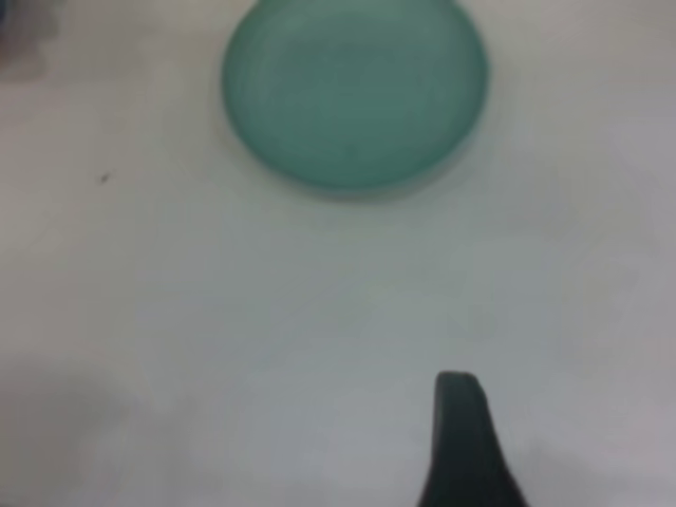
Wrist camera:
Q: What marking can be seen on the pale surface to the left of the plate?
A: A small dark speck
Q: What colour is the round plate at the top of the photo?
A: The plate is a teal green.
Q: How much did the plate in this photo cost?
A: The photo doesn't show what the plate cost, so I can't tell.
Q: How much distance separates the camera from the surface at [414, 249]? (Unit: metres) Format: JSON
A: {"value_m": 0.457}
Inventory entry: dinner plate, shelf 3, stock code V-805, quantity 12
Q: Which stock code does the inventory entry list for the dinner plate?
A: The stock code listed for the dinner plate is V-805.
